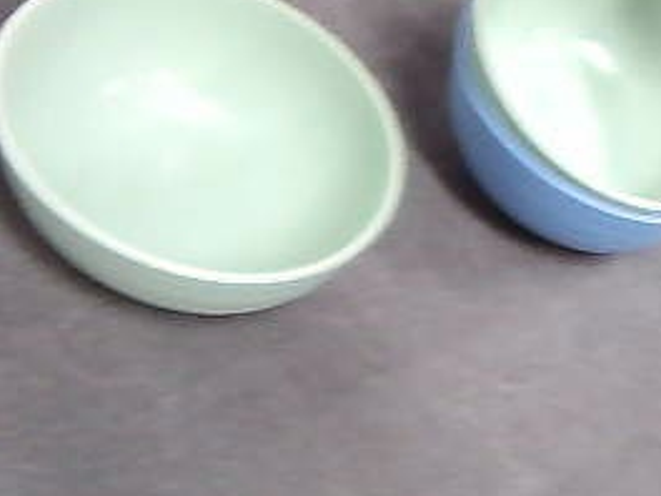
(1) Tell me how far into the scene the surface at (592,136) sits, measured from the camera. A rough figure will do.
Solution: Approx. 53 centimetres
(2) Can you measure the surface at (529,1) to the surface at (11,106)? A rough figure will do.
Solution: Approx. 24 centimetres
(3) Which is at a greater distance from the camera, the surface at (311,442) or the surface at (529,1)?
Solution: The surface at (529,1)
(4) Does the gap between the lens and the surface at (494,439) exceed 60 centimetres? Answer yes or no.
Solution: No
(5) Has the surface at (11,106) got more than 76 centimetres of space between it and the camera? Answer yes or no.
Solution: No
